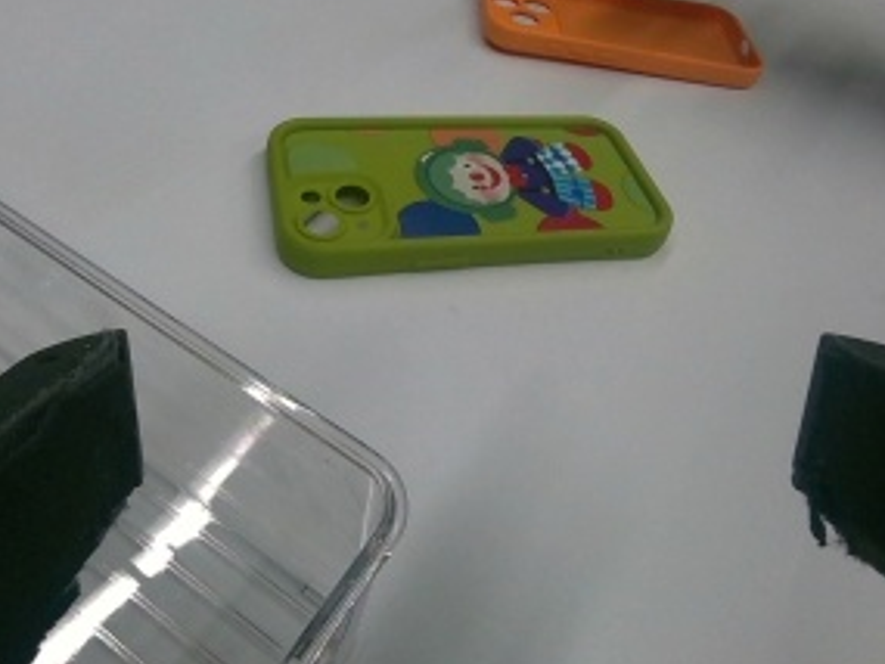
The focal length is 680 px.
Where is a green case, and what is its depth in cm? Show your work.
Pixel: (442, 193)
Endpoints: (271, 197), (659, 197)
Size in pixels = 659 - 271 = 388 px
Actual size: about 15.1 cm
Distance from the camera = focal length * actual size / size in pixels = 680 * 15.1 / 388 = 26.5 cm
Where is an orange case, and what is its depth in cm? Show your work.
Pixel: (563, 20)
Endpoints: (481, 5), (757, 51)
Size in pixels = sqrt((757 - 481)^2 + (51 - 5)^2) = 280 px
Actual size: about 15.6 cm
Distance from the camera = focal length * actual size / size in pixels = 680 * 15.6 / 280 = 37.9 cm
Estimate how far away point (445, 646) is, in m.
0.162
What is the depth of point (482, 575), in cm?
17.4
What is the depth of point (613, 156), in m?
0.282
